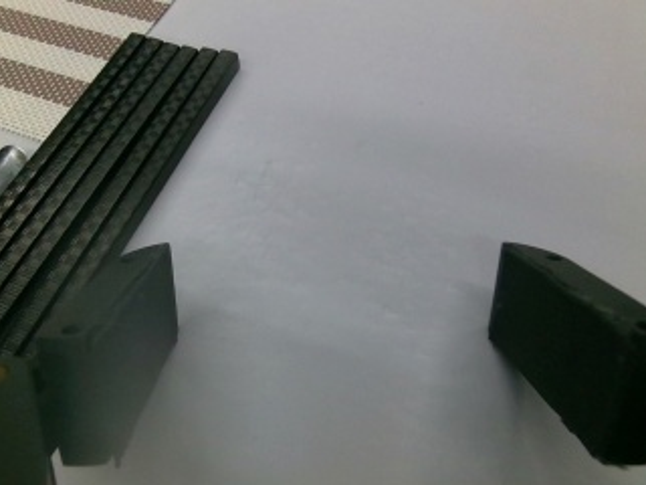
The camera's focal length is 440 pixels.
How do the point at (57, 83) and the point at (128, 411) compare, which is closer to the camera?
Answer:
point at (128, 411)
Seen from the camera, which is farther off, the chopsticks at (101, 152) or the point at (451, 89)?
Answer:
point at (451, 89)
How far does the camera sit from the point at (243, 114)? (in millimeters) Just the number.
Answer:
134
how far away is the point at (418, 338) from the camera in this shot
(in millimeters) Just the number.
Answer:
104
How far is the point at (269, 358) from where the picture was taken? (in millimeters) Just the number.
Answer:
100
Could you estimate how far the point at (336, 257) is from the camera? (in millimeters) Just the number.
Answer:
113
